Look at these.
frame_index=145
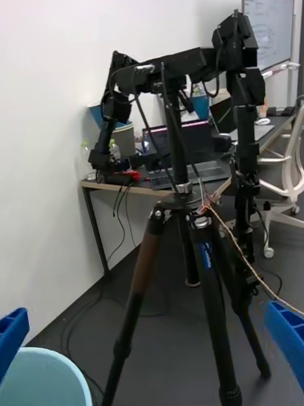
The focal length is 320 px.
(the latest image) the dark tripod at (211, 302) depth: 0.68 metres
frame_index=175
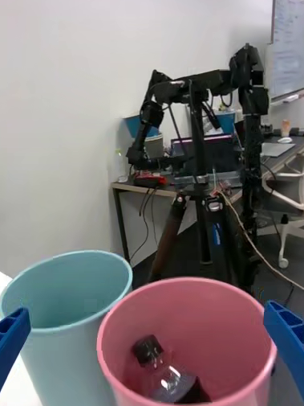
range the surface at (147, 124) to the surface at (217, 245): 0.41 metres
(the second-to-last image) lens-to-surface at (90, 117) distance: 1.81 metres
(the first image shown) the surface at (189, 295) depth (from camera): 1.82 metres
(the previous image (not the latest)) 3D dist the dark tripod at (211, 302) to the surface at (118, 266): 1.55 metres
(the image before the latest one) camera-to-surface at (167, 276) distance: 2.02 metres
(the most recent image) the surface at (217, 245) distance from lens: 0.82 metres
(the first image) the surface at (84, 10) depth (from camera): 1.69 metres
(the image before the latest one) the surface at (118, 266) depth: 2.16 metres
